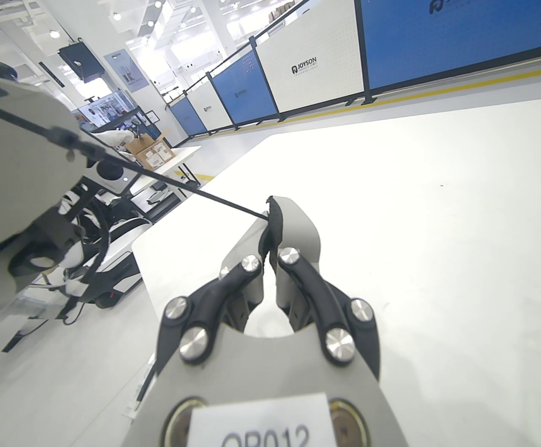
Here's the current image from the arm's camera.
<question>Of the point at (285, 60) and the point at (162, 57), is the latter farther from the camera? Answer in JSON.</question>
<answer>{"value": true}</answer>
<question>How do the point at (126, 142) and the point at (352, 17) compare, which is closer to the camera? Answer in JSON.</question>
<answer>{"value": "point at (126, 142)"}</answer>
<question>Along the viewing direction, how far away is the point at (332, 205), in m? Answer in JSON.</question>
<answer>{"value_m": 0.30}</answer>
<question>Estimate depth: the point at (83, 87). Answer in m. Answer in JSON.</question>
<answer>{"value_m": 3.99}</answer>
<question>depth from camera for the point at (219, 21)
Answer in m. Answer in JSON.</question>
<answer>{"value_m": 3.91}</answer>
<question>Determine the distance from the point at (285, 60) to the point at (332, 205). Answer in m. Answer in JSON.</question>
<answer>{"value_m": 2.80}</answer>
